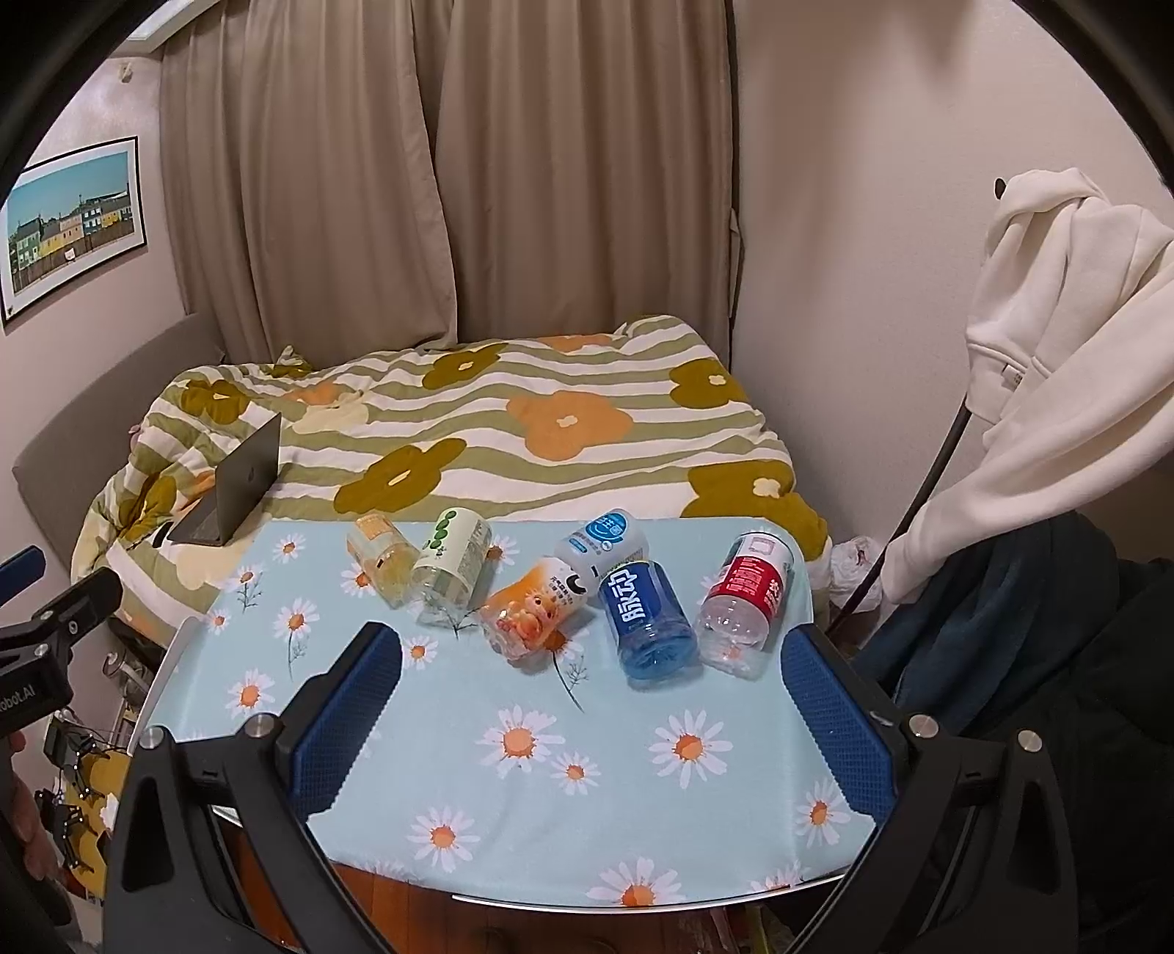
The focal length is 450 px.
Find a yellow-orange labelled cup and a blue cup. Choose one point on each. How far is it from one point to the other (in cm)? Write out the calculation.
Yellow-orange labelled cup: at (380, 560), depth ≈ 40.5 cm
Blue cup: at (646, 624), depth ≈ 33.9 cm
Gap across the image ≈ 25.1 cm
Depth gap = 40.5 − 33.9 = 6.6 cm
Total distance = √(gap across the image² + depth gap²) = √(25.1² + 6.6²) = 26.0 cm
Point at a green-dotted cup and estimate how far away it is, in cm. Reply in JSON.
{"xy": [452, 569], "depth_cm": 39.5}
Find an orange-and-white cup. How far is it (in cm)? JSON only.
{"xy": [547, 604], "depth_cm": 37.3}
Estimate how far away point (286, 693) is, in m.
0.339
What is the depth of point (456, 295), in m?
1.339
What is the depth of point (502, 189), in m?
1.239
